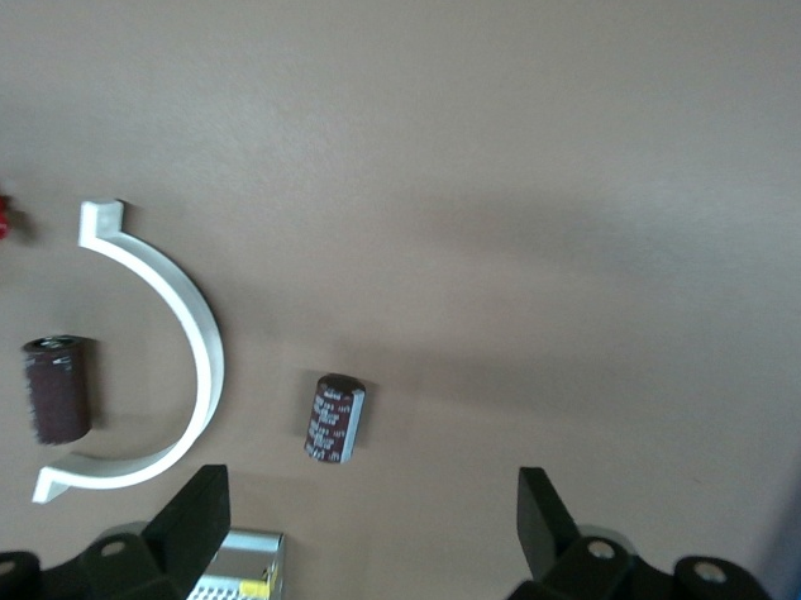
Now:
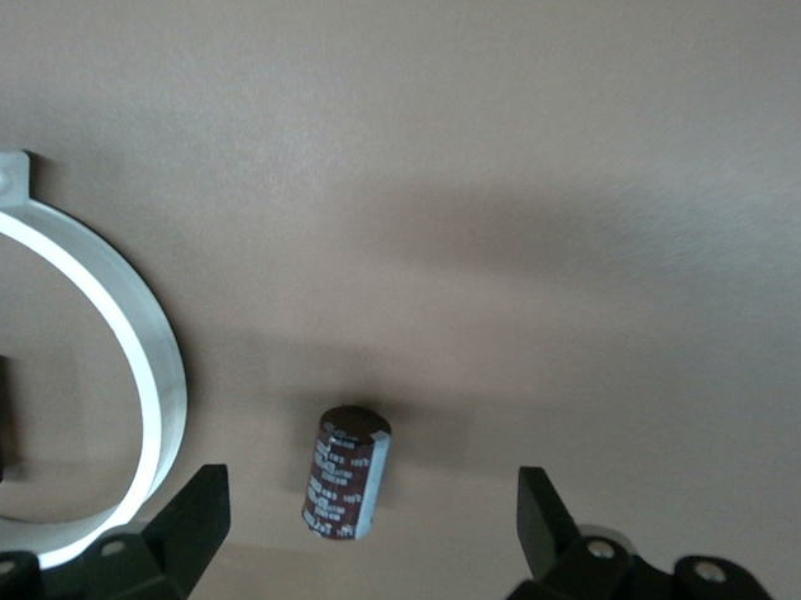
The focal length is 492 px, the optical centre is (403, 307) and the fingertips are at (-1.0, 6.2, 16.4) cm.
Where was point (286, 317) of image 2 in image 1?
[304, 307]
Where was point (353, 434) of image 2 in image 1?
[340, 390]
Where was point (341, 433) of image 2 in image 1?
[331, 390]
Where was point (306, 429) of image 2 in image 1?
[309, 386]
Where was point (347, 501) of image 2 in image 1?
[335, 435]
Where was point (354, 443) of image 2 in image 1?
[340, 396]
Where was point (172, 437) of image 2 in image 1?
[213, 396]
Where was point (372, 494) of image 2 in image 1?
[352, 432]
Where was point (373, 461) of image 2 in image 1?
[353, 409]
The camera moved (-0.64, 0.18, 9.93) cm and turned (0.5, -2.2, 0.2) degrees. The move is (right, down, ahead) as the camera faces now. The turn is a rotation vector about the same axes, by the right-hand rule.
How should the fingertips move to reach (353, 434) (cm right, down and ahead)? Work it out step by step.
Match in image 1: (340, 390)
Lens distortion: small
With the camera's turn undone = (340, 390) rotated by (-0.5, 2.2, -0.2) degrees = (359, 394)
Parallax in y = 394 - 434 = -40 px
Pixels from centre = 394 - 307 = 87 px
Depth = (focal length * move down - pixels from centre * move ahead) / parallax = (492 * 0.18 - 87 * 9.93) / (-40) = (88.56 - 863.91) / (-40) = -775.35 / (-40) = 19.4 cm
Right of the camera = (x - centre x) * depth / focal length = (353 - 403) * 19.4 / 492 = -2.0 cm
Down from the camera = (y - centre y) * depth / focal length = (434 - 307) * 19.4 / 492 = 5.0 cm
Offset = (right, down, depth) - fingertips = (-2.0, 5.0, 19.4) - (-1.0, 6.2, 16.4) = (-1.0, -1.2, 3.0) cm
Between the fingers? no
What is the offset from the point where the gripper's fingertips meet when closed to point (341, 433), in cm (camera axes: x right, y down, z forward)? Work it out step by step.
Match in image 1: (331, 390)
Lens distortion: small
With the camera's turn undone = (331, 390) rotated by (-0.5, 2.2, -0.2) degrees = (350, 394)
Parallax in y = 394 - 433 = -39 px
Pixels from centre = 394 - 307 = 87 px
Depth = (focal length * move down - pixels from centre * move ahead) / parallax = (492 * 0.18 - 87 * 9.93) / (-39) = (88.56 - 863.91) / (-39) = -775.35 / (-39) = 19.9 cm
Right of the camera = (x - centre x) * depth / focal length = (341 - 403) * 19.9 / 492 = -2.5 cm
Down from the camera = (y - centre y) * depth / focal length = (433 - 307) * 19.9 / 492 = 5.1 cm
Offset = (right, down, depth) - fingertips = (-2.5, 5.1, 19.9) - (-1.0, 6.2, 16.4) = (-1.5, -1.1, 3.5) cm
Between the fingers? no
